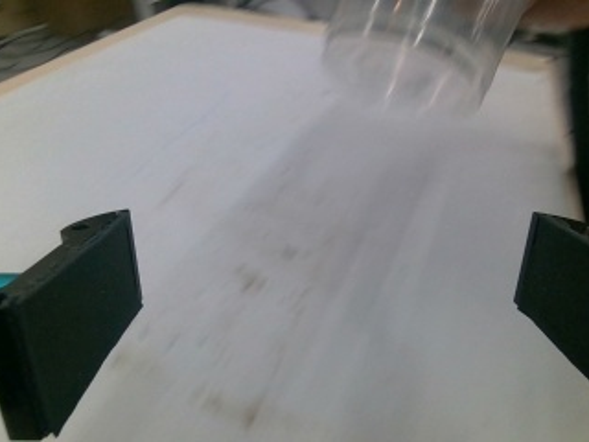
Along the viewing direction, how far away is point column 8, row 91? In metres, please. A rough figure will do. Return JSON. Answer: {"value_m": 0.39}
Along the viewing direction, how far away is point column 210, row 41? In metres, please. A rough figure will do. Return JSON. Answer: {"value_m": 0.51}
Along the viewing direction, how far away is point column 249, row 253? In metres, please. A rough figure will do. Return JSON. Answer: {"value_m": 0.24}
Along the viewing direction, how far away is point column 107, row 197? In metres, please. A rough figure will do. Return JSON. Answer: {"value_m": 0.28}
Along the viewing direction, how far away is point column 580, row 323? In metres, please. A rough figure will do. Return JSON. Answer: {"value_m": 0.08}
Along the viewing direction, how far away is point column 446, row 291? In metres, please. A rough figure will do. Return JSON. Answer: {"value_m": 0.23}
